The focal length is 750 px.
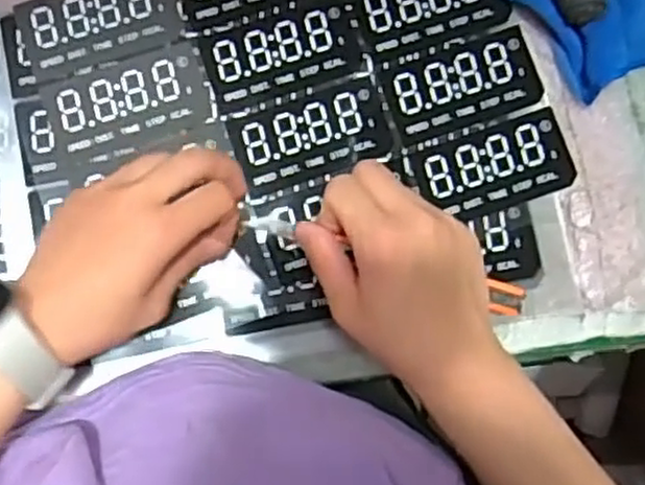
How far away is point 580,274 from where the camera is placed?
45.8 cm

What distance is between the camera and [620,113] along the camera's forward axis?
46.3 cm

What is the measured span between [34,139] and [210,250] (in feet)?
0.407

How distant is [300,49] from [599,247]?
21.2 centimetres

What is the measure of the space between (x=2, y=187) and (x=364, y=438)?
24.5cm

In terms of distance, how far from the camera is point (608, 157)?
456 mm

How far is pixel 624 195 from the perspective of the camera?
1.503 feet

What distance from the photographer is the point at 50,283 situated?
13.46 inches

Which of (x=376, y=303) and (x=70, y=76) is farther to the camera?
(x=70, y=76)

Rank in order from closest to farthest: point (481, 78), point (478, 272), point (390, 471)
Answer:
1. point (390, 471)
2. point (478, 272)
3. point (481, 78)

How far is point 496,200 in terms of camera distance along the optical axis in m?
0.445

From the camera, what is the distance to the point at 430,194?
1.452 ft

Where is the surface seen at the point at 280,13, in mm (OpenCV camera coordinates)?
(-25, -136, 438)

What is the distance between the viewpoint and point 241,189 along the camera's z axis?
1.322ft

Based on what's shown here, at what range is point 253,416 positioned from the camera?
334 millimetres

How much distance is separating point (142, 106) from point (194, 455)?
207 millimetres

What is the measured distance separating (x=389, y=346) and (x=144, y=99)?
0.197 m

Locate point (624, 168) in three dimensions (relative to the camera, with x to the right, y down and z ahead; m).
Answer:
(0.177, -0.044, 0.456)

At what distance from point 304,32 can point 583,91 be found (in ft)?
0.550

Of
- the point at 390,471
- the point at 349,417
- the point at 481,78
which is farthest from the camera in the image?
the point at 481,78

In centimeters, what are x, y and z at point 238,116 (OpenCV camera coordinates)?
(-4.9, -7.4, 43.4)

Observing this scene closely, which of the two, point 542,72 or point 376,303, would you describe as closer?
point 376,303

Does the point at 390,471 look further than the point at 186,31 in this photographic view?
No
